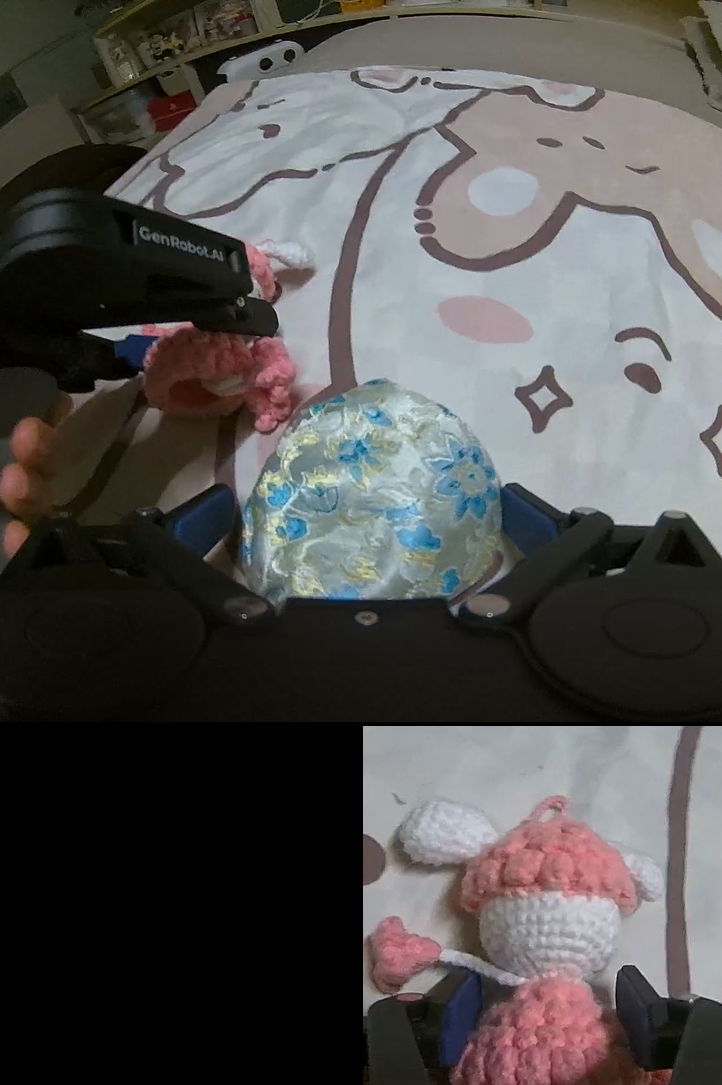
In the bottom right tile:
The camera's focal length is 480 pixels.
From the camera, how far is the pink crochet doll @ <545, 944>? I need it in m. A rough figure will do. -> 0.14 m.
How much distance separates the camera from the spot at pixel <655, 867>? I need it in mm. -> 201 mm.
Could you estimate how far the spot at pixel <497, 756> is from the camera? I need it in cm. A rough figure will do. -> 20 cm.
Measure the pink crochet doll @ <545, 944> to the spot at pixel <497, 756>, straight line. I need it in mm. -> 99 mm.
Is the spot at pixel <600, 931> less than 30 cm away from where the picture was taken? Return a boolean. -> True
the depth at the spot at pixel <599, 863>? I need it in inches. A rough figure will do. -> 6 in.
